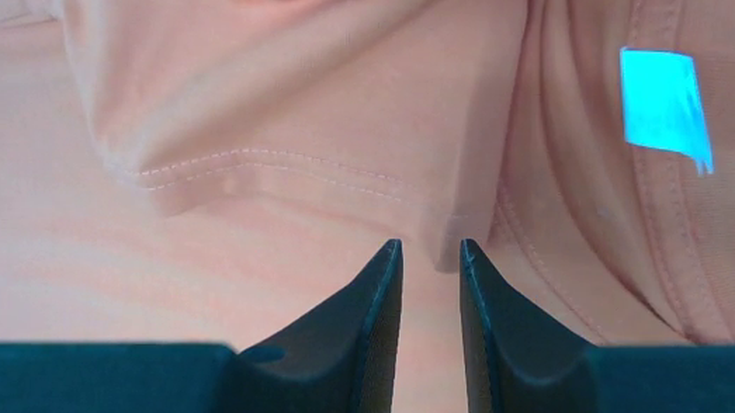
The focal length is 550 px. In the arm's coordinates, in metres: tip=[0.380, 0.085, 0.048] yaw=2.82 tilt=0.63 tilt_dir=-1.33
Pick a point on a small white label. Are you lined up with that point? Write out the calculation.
Small white label: pixel (661, 90)
Spot straight below the gripper: (462, 213)
Gap right in the image ≈ 0.053 m
Gap up in the image ≈ 0.044 m
Image right, in the arm's axes = (cos(yaw), sin(yaw)) = (cos(2.82), sin(2.82)) = (-0.949, 0.316)
Image up, in the arm's axes = (-sin(yaw), cos(yaw)) = (-0.316, -0.949)
Move = gap right × image right + gap up × image up = 0.053 × (-0.949, 0.316) + 0.044 × (-0.316, -0.949) = (-0.064, -0.025) m
Target = tip + move = (0.380, 0.085) + (-0.064, -0.025) = (0.316, 0.060) m
Distance to move = √((-0.064)² + (-0.025)²) = 0.069 m
Lined up (within 0.02 m)? 0.069 ≥ 0.02, so no
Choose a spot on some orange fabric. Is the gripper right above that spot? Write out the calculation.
Orange fabric: pixel (288, 44)
Spot straight below the gripper: (462, 213)
Gap right in the image ≈ -0.052 m
Gap up in the image ≈ 0.051 m
Image right, in the arm's axes = (cos(yaw), sin(yaw)) = (cos(2.82), sin(2.82)) = (-0.949, 0.316)
Image up, in the arm's axes = (-sin(yaw), cos(yaw)) = (-0.316, -0.949)
Move = gap right × image right + gap up × image up = -0.052 × (-0.949, 0.316) + 0.051 × (-0.316, -0.949) = (0.033, -0.065) m
Target = tip + move = (0.380, 0.085) + (0.033, -0.065) = (0.413, 0.020) m
Distance to move = √(0.033² + (-0.065)²) = 0.073 m
Lined up (within 0.02 m)? 0.073 ≥ 0.02, so no
